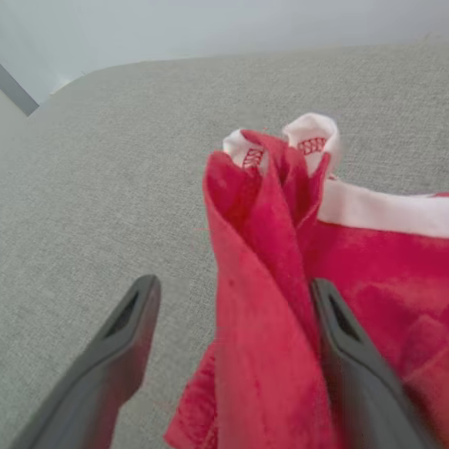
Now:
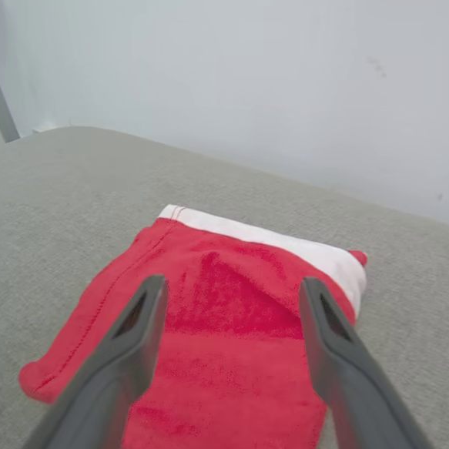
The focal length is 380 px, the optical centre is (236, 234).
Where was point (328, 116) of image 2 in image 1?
out of view
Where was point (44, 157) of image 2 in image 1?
[52, 137]
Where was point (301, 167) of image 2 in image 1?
[377, 19]
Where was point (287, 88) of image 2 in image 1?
out of view
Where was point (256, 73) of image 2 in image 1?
out of view
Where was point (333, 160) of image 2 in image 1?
out of view
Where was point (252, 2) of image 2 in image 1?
out of view
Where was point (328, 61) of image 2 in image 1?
out of view
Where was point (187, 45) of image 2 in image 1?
out of view
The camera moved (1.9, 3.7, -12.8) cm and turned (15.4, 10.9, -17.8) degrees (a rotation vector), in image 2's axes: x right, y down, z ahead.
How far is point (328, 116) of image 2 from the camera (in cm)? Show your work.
Same point in image 1: out of view, so can't triangulate
Depth ≈ 60.1 cm
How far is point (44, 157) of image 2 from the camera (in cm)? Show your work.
Same point in image 1: (52, 137)
Lens distortion: small
With the camera's turn undone = (52, 137) rotated by (-15.4, -10.9, 17.8) degrees = (-7, 170)
Parallax in x = -7 - 44 = -51 px
Pixels from centre = -7 - 236 = -243 px
Depth = (focal length · move right - pixels from centre · move ahead) / parallax = (380 · 1.9 - (-243) · (-12.8)) / (-51) = (722 - 3110.4) / (-51) = -2388.4 / (-51) = 46.8 cm
